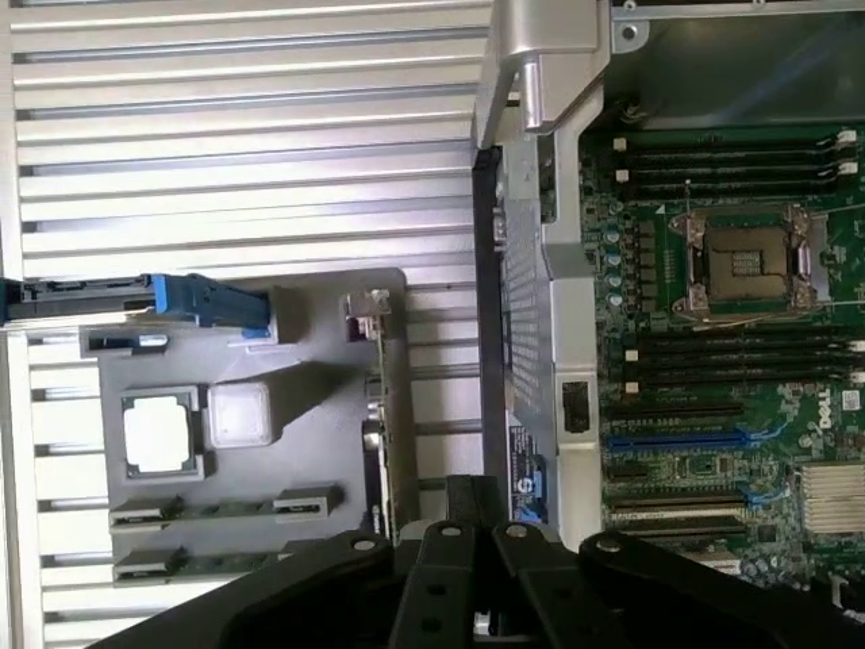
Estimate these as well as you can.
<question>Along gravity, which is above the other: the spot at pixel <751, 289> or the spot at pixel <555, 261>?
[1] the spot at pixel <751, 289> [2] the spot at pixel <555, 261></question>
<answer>[2]</answer>
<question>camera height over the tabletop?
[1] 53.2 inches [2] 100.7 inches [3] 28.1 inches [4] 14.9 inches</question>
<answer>[4]</answer>
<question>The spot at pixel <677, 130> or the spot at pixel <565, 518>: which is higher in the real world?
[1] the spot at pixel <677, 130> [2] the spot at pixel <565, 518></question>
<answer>[2]</answer>
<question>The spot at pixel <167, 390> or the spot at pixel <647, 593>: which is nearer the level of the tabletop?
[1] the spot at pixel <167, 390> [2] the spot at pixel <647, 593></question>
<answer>[1]</answer>
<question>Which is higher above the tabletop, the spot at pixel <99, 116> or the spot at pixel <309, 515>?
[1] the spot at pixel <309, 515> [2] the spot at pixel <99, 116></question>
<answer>[1]</answer>
